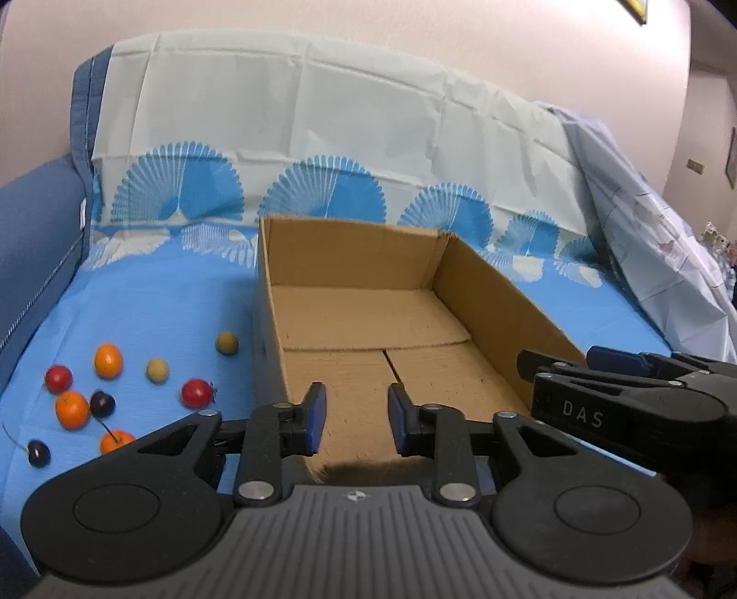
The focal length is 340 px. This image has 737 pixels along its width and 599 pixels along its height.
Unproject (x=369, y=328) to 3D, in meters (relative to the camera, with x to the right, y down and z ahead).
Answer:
(0.014, 0.025, 0.438)

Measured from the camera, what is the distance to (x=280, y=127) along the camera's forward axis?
58.3 cm

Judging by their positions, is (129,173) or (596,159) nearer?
(129,173)

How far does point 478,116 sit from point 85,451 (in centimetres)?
93.6

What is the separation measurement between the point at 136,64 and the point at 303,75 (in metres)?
0.344

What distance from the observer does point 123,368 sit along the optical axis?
0.316 metres

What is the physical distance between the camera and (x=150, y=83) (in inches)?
17.91

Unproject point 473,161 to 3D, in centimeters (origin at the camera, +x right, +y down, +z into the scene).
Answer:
(27.6, -35.3, 74.0)

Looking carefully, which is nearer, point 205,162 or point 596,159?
point 205,162

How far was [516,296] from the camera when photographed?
15.00 inches

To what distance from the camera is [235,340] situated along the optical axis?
38.8cm

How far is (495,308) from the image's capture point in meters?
0.417

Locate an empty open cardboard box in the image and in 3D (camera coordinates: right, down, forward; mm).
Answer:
[349,254], at (-12, -76, 476)

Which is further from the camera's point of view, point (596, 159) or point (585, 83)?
point (585, 83)

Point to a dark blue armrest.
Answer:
[32,235]

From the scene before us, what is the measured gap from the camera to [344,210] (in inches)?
27.29

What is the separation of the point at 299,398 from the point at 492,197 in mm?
716

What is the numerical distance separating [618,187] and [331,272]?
3.079 feet

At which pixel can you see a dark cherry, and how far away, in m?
[102,403], 0.257 m

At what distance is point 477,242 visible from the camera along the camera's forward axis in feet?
2.728
